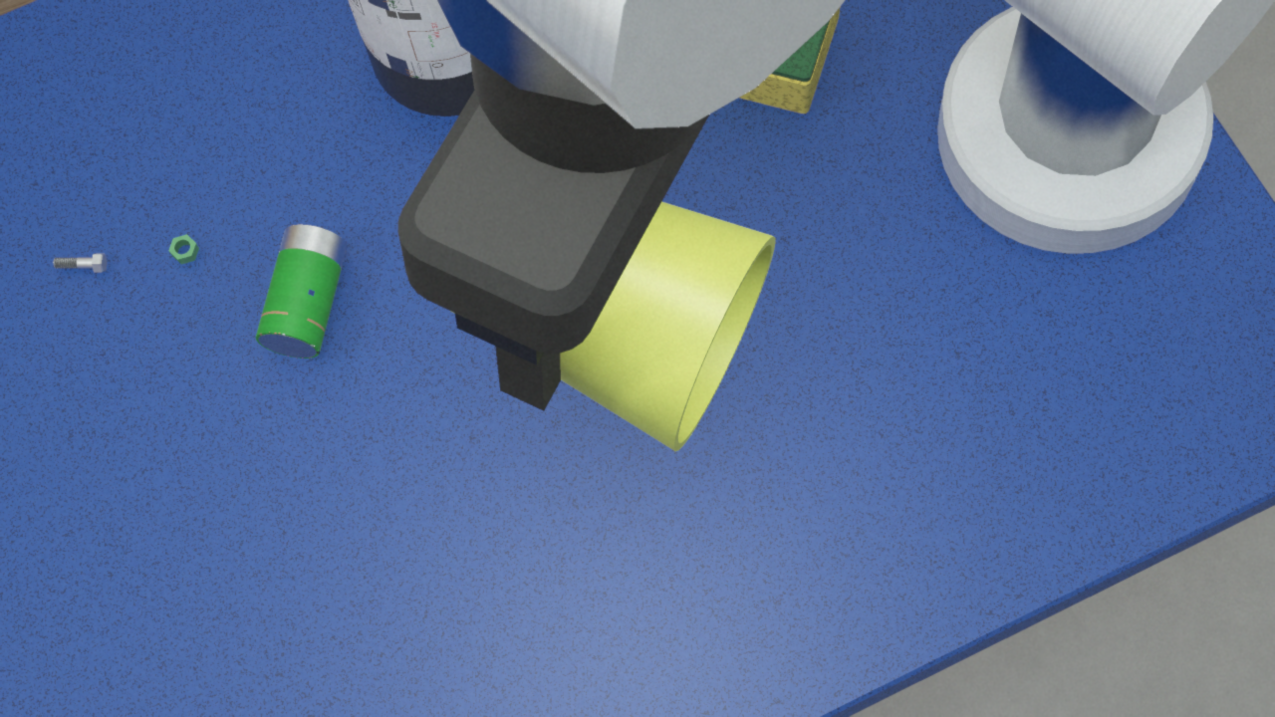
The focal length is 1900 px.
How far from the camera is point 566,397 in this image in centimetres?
96.3

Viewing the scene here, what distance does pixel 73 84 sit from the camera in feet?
3.433

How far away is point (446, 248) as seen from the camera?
18.90 inches

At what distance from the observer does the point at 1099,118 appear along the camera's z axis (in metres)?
0.900

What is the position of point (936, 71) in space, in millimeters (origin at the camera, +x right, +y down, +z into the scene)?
(161, -154, 1020)

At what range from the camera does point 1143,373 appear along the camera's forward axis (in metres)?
0.951

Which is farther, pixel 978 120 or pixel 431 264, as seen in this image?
pixel 978 120

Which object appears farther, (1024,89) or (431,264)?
(1024,89)

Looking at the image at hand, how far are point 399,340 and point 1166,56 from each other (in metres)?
0.409

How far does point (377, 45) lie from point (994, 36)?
0.320 m

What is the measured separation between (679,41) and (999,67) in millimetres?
641

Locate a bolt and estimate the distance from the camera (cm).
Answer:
(83,263), 99.7 cm

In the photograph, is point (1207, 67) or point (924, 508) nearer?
point (1207, 67)

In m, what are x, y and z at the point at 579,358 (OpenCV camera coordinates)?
(-0.018, 0.000, 0.599)

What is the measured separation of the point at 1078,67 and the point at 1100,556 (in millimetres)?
235

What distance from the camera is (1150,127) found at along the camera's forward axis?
0.936 metres

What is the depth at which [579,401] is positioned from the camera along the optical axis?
3.155 feet

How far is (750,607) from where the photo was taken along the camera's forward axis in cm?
91.8
